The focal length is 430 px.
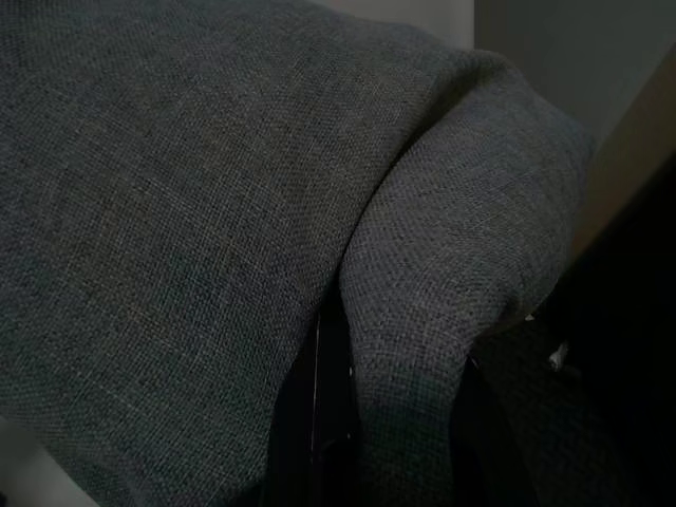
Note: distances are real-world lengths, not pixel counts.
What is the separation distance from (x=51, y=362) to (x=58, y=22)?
2.72 inches

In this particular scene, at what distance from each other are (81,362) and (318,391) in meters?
0.042

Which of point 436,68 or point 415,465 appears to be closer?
point 415,465

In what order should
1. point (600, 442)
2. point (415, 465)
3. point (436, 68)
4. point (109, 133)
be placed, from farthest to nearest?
point (600, 442)
point (436, 68)
point (109, 133)
point (415, 465)

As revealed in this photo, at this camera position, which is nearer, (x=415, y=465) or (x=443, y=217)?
(x=415, y=465)

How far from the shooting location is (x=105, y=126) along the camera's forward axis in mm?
83

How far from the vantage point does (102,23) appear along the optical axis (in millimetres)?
92

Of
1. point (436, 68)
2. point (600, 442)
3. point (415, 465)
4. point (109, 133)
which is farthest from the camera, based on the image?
point (600, 442)

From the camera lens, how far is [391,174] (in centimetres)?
9.7

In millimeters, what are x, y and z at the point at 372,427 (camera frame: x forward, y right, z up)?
(64, 5, -27)

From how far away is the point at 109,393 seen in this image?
0.244ft

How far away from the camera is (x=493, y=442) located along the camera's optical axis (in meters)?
0.061

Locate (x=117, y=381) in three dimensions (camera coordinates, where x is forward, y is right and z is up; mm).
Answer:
(75, -39, -24)

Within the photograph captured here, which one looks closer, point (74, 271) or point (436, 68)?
point (74, 271)

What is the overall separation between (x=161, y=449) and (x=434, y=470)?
0.046 m

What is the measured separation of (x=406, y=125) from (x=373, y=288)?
1.87 inches

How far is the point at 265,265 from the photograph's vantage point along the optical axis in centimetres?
8.3

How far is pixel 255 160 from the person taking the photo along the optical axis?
0.088 meters

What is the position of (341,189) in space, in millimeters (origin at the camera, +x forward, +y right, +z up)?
(93, 1, 12)

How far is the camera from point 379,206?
0.297 ft

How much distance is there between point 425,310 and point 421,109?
0.200 ft

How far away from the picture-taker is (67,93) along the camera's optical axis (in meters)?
0.084
